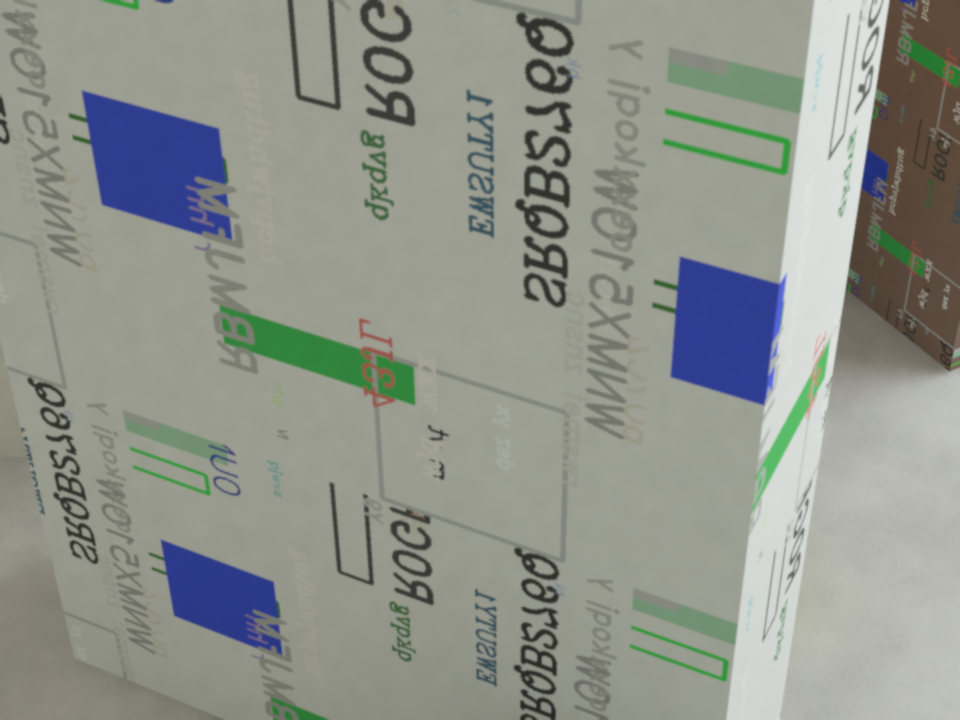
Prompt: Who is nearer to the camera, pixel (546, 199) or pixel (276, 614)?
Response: Pixel (546, 199).

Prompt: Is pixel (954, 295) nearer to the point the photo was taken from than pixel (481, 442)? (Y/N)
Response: N.

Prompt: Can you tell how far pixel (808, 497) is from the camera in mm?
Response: 441 mm.

